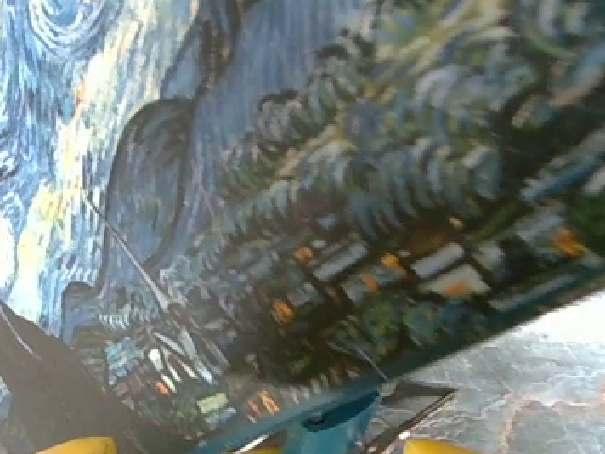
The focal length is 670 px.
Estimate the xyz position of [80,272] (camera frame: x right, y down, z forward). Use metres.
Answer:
(-0.039, 0.008, 0.114)

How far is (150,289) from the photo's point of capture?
0.346 ft

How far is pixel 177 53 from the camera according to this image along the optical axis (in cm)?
8.2

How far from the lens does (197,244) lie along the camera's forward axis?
0.310 feet

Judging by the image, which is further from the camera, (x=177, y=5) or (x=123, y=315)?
(x=123, y=315)

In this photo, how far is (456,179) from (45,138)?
68mm

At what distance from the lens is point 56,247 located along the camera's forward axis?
11.5 centimetres

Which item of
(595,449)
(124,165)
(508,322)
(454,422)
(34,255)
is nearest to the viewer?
(508,322)

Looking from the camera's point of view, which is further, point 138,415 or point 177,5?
point 138,415

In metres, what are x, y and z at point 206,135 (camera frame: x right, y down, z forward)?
(-0.012, -0.012, 0.085)

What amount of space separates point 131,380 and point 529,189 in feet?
0.27

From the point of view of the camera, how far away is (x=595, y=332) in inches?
5.71

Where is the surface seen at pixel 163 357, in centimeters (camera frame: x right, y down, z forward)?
(-2.3, 2.2, 11.1)

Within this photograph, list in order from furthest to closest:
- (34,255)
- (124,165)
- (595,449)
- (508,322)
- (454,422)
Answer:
(454,422) > (595,449) > (34,255) > (124,165) > (508,322)

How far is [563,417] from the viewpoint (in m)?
0.16

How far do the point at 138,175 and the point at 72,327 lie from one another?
4.2 cm

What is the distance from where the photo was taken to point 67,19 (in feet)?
0.30

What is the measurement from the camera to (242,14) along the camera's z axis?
2.92 inches

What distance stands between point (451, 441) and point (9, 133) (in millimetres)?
136

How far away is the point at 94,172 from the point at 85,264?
19 millimetres

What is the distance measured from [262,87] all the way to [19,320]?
0.09m

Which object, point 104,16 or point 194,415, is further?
point 194,415

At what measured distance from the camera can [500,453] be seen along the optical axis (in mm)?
173
